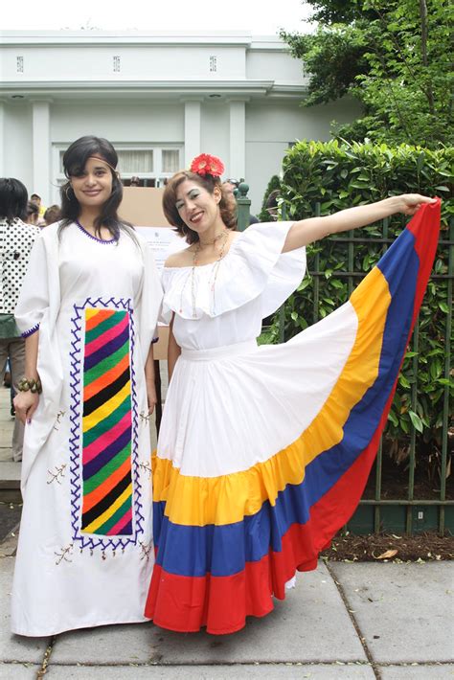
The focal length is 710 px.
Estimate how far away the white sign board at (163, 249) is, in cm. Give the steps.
Endpoints: (135, 226), (161, 270)
Actual span ≈ 31.4 cm
Span in pixels = √((161 − 135)² + (270 − 226)²) = 51 px
Distance from the camera = focal length × actual span ÷ span in pixels = 710 × 31.4 ÷ 51 = 437.1 cm
